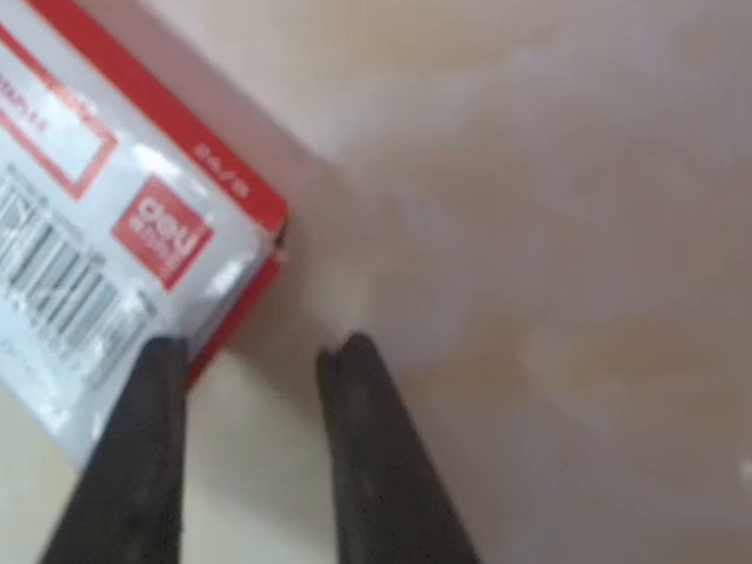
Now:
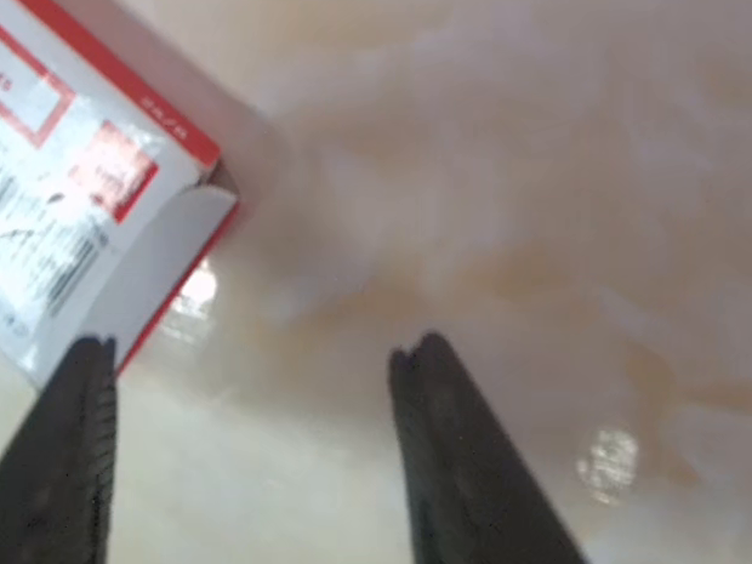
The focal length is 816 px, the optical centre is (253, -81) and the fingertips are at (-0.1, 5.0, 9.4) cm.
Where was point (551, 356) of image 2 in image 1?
[688, 457]
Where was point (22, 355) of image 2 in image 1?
[51, 418]
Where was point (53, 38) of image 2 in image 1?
[92, 72]
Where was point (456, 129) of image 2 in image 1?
[567, 171]
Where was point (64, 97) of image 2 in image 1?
[105, 143]
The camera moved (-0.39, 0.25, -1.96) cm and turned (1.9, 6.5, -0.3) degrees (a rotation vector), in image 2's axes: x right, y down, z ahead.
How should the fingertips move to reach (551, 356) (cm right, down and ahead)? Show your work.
In image 1: (688, 457)
Lens distortion: small
With the camera's turn undone = (688, 457) rotated by (-1.9, -6.5, 0.3) degrees = (581, 469)
Shift in y = 469 - 356 = 113 px
Pixels from centre = 469 - (-81) = 550 px
Depth = (focal length × move down - pixels from centre × move ahead) / shift = (816 × 0.25 - 550 × (-1.96)) / 113 = (204 - (-1078)) / 113 = 1282 / 113 = 11.3 cm
Right of the camera ≈ 4.1 cm
Down from the camera ≈ 5.7 cm
From the fingertips = (right, down, depth) - fingertips = (4.1, 5.7, 11.3) - (-0.1, 5.0, 9.4) = (4.2, 0.7, 1.9) cm
Would closing now pinch that exact spot? maybe
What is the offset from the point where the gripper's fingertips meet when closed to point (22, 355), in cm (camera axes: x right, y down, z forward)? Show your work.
In image 1: (51, 418)
Lens distortion: small
With the camera's turn undone = (51, 418) rotated by (-1.9, -6.5, 0.3) degrees = (-59, 474)
Shift in y = 474 - 355 = 119 px
Pixels from centre = 474 - (-81) = 555 px
Depth = (focal length × move down - pixels from centre × move ahead) / shift = (816 × 0.25 - 555 × (-1.96)) / 119 = (204 - (-1087.8)) / 119 = 1291.8 / 119 = 10.9 cm
Right of the camera ≈ -3.1 cm
Down from the camera ≈ 5.5 cm
From the fingertips = (right, down, depth) - fingertips = (-3.1, 5.5, 10.9) - (-0.1, 5.0, 9.4) = (-3.0, 0.5, 1.5) cm
Would closing now pinch that exact spot? maybe
